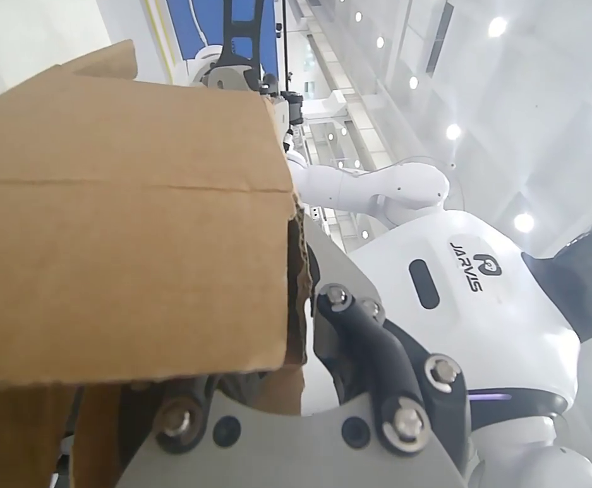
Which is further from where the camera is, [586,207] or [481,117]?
[481,117]

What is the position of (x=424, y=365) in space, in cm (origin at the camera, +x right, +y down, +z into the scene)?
(3.2, 3.0, 7.6)

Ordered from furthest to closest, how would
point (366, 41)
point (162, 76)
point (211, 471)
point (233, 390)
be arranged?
point (366, 41)
point (162, 76)
point (233, 390)
point (211, 471)

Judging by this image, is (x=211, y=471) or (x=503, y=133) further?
(x=503, y=133)

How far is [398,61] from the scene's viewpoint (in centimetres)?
533.0

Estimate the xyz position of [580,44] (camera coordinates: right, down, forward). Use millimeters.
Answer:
(3122, -2164, 2906)

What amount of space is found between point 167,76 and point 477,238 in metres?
3.204

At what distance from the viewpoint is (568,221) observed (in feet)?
11.479

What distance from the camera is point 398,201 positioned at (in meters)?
0.545

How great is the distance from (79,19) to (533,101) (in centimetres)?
477.0

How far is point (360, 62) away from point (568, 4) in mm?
3972

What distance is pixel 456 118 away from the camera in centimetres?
460.2

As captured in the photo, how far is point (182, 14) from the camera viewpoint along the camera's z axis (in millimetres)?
2457

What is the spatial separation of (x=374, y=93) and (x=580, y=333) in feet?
21.968

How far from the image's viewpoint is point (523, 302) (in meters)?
0.356

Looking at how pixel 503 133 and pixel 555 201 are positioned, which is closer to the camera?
pixel 555 201

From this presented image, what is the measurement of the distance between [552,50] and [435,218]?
450.7 centimetres

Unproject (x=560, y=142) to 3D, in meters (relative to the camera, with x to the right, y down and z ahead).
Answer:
(3.157, -1.200, 3.379)

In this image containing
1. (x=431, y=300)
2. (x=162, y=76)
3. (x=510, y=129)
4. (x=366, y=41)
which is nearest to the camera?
(x=431, y=300)

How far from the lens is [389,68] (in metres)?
5.564

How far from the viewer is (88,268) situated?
5.9 cm

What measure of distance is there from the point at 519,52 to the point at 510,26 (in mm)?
368

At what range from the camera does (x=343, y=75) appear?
653.5cm
